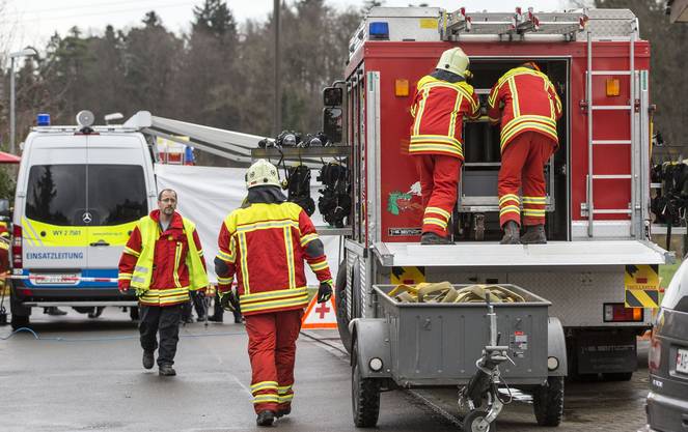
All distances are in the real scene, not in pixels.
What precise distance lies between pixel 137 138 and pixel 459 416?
892 centimetres

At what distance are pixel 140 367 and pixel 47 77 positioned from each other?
139 ft

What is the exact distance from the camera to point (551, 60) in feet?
35.6

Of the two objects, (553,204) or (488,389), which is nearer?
(488,389)

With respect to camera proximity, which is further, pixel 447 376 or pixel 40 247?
pixel 40 247

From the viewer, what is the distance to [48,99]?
1929 inches

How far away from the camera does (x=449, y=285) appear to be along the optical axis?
882 centimetres

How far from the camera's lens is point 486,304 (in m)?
8.16

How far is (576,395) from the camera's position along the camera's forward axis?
10.6 metres

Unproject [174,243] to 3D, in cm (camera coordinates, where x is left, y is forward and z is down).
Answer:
(154, 1209, 26)

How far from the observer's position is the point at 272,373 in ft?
30.0

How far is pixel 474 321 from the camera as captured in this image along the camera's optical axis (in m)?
8.16

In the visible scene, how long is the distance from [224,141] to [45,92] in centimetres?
2905

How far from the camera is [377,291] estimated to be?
9.23 meters

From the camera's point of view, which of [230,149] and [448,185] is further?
[230,149]

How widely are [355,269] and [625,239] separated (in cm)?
238

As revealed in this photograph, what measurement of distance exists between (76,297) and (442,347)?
371 inches

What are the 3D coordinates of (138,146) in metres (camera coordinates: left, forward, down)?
(2.65, 17.12, -0.90)

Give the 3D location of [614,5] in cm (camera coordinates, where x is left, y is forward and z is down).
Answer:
(-1077, 5275, -838)

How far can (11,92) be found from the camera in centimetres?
3753

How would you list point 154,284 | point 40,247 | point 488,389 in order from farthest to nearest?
1. point 40,247
2. point 154,284
3. point 488,389

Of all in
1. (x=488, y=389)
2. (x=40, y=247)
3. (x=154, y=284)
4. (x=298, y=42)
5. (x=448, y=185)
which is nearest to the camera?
(x=488, y=389)

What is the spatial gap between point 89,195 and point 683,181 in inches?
328
